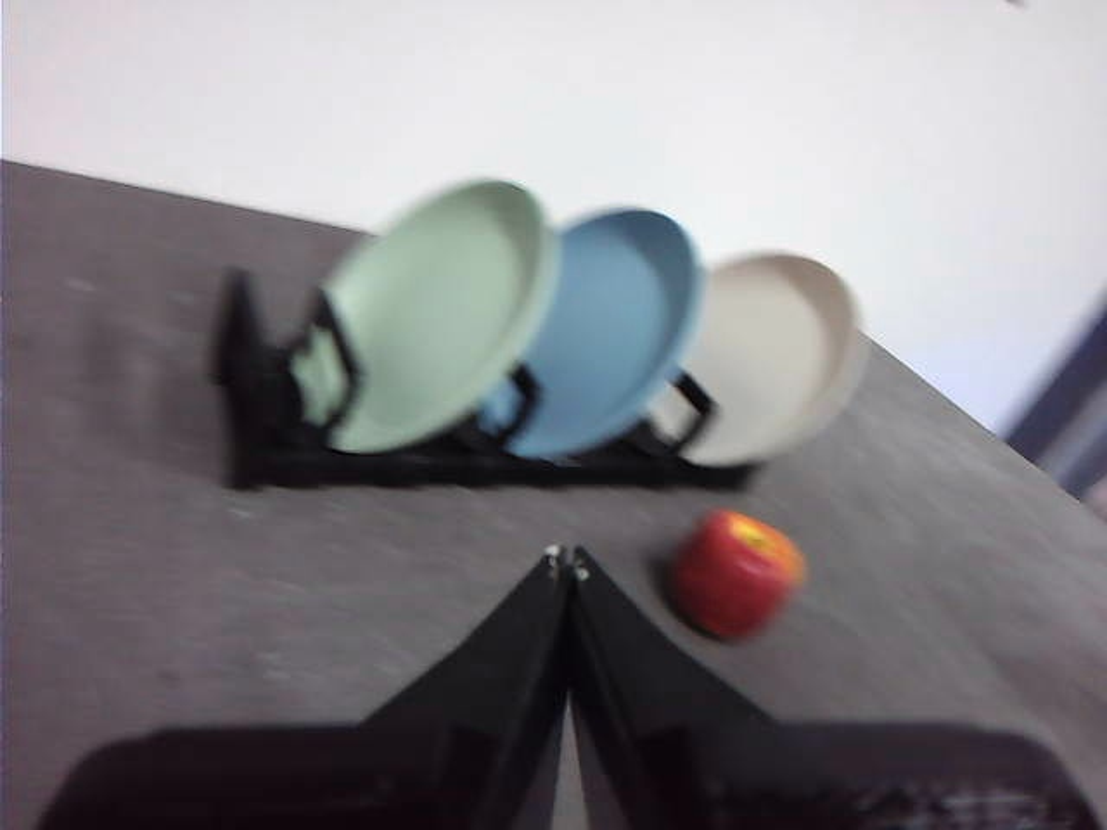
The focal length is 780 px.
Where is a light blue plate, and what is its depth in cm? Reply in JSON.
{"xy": [613, 338], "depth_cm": 53.9}
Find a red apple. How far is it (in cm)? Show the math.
Position in the image: (735, 571)
Edges: (692, 621), (771, 527)
Apparent size = sqrt((771 - 692)**2 + (621 - 527)**2) = 123 px
Real size ~ 7.6 cm
Distance = focal length * real size / apparent size = 780 * 7.6 / 123 = 48.2 cm
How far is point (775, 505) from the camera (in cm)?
65.2
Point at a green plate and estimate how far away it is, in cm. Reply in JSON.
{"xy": [440, 301], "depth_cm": 51.0}
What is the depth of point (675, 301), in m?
0.51
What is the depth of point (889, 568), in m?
0.64
